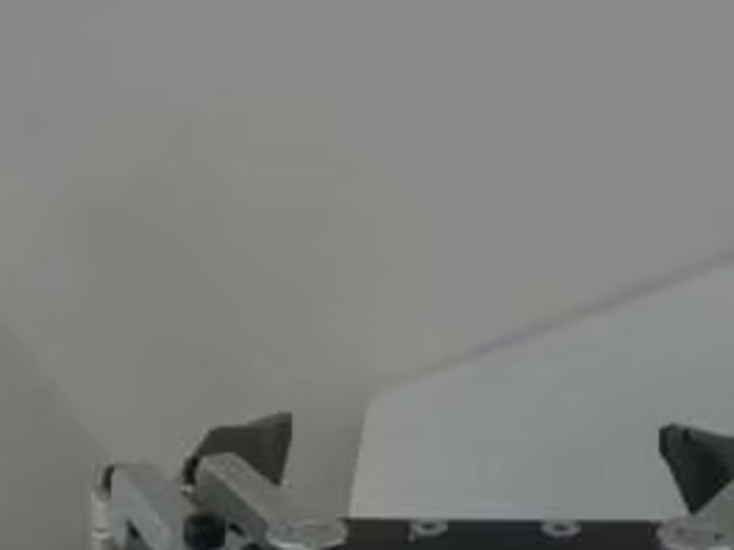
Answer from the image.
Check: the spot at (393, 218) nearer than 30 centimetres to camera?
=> No.
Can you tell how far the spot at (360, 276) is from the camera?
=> 71.1 centimetres.
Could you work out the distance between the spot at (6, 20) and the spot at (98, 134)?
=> 10.0 centimetres.
